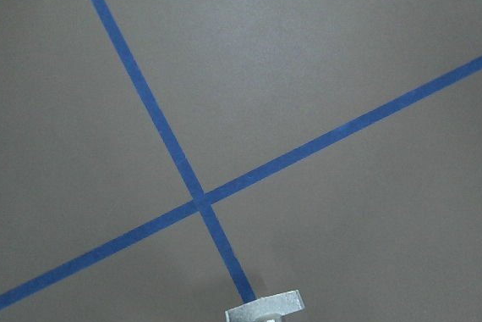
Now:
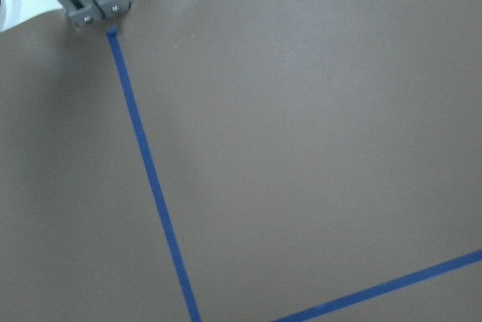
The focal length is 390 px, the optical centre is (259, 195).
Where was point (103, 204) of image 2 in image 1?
[43, 50]
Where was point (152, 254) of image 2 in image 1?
[115, 101]
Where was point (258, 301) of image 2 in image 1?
[260, 136]
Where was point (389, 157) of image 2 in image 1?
out of view
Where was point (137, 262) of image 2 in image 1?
[96, 112]
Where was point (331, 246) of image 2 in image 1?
[340, 60]
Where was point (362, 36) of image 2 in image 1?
out of view
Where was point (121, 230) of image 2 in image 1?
[70, 78]
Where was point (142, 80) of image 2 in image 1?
out of view
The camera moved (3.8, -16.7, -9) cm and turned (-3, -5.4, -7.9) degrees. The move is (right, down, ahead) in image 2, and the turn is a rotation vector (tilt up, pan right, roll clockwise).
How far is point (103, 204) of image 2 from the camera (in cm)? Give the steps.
Match in image 1: (43, 50)
Lens distortion: small
Corrected for the turn = (43, 50) rotated by (3, 5.4, 7.9) degrees = (107, 8)
Disparity in y = 8 - 204 = -196 px
Pixels from centre = 8 - 195 = -187 px
Depth = (focal length · move down - pixels from centre · move ahead) / disparity = (390 · (-16.7) - (-187) · (-9)) / (-196) = (-6513 - 1683) / (-196) = -8196 / (-196) = 41.8 cm
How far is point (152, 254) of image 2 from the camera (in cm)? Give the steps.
Match in image 1: (115, 101)
Lens distortion: small
Corrected for the turn = (115, 101) rotated by (3, 5.4, 7.9) degrees = (169, 66)
Disparity in y = 66 - 254 = -188 px
Pixels from centre = 66 - 195 = -129 px
Depth = (focal length · move down - pixels from centre · move ahead) / disparity = (390 · (-16.7) - (-129) · (-9)) / (-188) = (-6513 - 1161) / (-188) = -7674 / (-188) = 40.8 cm
